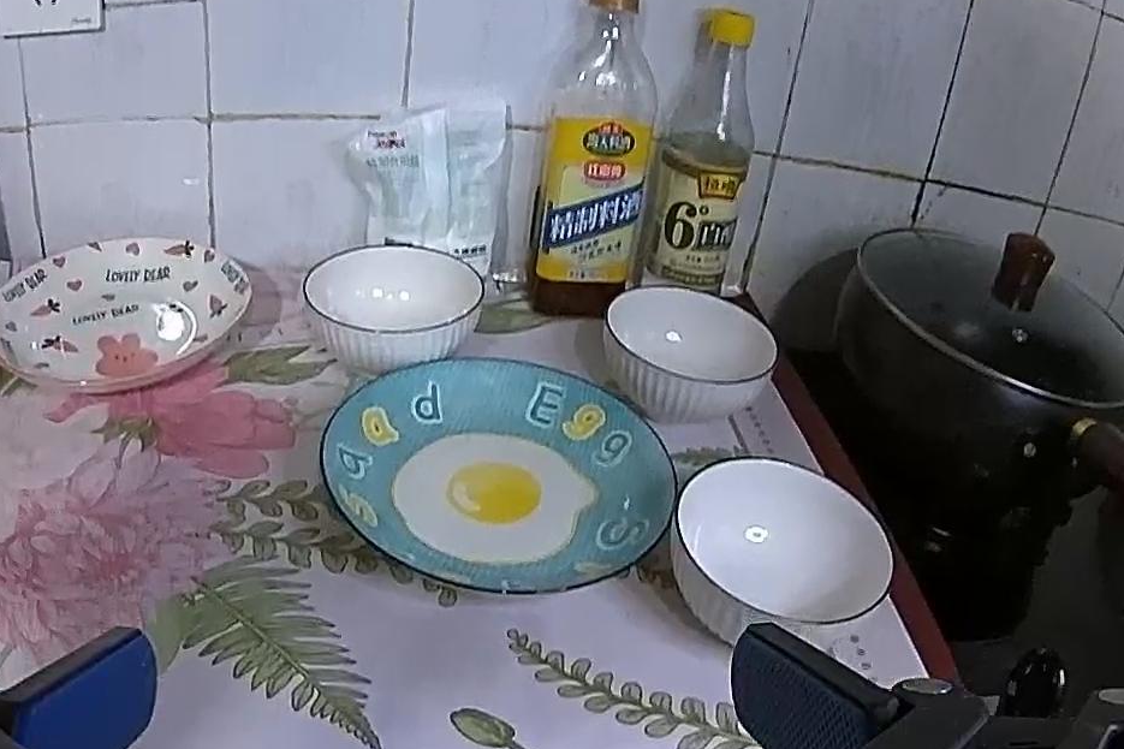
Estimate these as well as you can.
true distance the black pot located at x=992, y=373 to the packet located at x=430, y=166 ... 419 mm
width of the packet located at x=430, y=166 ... 106 mm
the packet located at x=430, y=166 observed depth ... 644 mm
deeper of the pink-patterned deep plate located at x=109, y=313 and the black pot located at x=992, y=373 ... the pink-patterned deep plate
